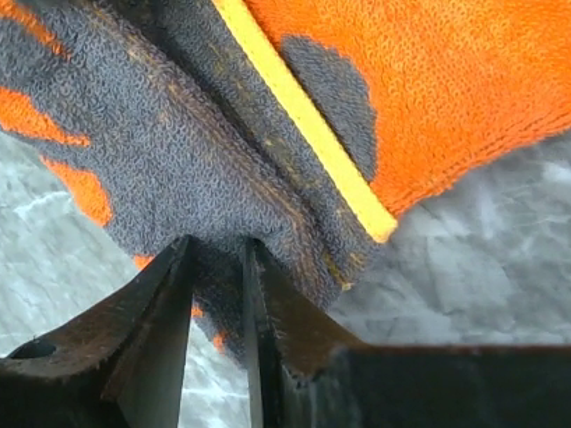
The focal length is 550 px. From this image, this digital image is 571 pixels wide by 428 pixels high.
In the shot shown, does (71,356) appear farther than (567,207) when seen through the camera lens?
No

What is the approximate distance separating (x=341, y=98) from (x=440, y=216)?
40mm

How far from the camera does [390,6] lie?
0.12 m

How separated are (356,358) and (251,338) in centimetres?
8.4

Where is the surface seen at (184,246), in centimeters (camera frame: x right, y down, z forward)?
(-2.5, 0.8, 13.5)

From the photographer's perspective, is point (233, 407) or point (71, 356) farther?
point (233, 407)

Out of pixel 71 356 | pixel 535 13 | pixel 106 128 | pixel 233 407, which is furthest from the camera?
pixel 233 407

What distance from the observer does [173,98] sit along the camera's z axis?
0.415 feet

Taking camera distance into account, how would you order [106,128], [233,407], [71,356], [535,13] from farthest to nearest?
[233,407] > [106,128] > [535,13] > [71,356]

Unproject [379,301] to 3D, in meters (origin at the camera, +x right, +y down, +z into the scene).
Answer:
(0.025, 0.024, 0.153)

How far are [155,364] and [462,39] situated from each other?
0.09 meters

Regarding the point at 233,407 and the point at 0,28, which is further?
the point at 233,407

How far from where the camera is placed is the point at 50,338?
0.269ft

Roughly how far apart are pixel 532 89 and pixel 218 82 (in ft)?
0.23

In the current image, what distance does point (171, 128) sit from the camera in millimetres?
129

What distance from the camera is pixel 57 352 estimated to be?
0.07 metres

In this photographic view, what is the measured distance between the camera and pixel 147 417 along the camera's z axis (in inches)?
3.94

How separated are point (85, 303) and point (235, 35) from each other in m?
0.12

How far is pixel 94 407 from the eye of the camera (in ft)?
0.21

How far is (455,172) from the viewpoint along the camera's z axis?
0.12 metres

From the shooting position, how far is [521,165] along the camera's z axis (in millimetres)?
130

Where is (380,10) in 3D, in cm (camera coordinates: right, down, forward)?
(2.0, -4.4, 11.8)

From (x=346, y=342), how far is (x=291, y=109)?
64 millimetres
